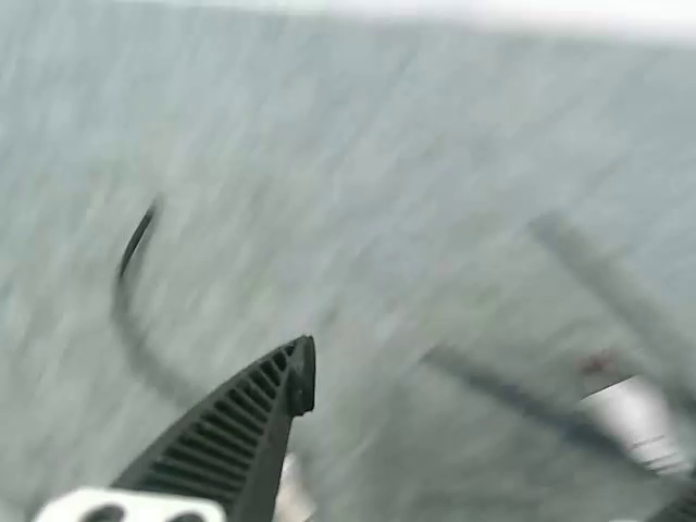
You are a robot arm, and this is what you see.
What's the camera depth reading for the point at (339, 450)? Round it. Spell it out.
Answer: Nineteen centimetres.
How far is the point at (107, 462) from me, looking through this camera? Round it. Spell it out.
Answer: Eighteen centimetres.
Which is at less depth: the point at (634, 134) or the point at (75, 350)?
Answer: The point at (75, 350).
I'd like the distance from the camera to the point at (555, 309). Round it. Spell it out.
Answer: Twenty-two centimetres.
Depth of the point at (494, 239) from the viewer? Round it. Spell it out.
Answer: Twenty-four centimetres.
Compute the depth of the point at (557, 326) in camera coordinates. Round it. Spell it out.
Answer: Twenty-two centimetres.
